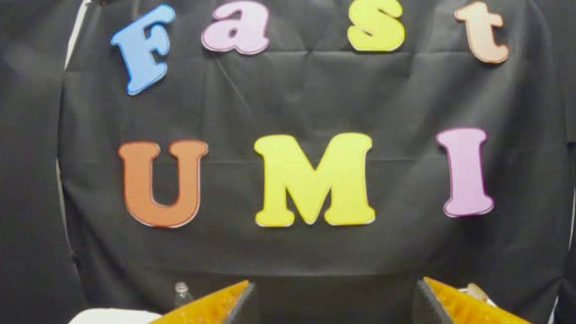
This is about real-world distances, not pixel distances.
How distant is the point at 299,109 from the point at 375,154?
0.275 m

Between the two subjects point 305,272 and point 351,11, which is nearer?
point 305,272

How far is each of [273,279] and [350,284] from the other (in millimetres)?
226

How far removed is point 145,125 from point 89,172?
259 mm

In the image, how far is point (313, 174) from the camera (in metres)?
0.917

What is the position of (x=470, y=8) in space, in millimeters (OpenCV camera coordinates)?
(668, -676, 922)

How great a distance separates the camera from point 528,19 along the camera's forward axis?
0.878m

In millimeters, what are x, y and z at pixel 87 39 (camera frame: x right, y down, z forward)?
(-719, -473, 858)

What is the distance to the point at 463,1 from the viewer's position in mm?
935

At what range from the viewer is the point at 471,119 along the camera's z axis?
87.3 centimetres

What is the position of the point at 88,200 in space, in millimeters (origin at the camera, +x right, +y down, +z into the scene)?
(-653, 138, 870)

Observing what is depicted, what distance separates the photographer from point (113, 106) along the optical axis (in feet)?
2.966

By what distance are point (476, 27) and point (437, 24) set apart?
0.157 metres

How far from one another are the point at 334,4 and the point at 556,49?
89.1cm

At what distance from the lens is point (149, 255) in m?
0.903

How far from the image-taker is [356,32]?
3.136ft

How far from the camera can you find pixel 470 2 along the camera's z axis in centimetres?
93.1

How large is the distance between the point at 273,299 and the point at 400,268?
0.392m

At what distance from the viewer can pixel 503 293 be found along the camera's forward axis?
30.40 inches

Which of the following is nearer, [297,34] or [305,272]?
[305,272]
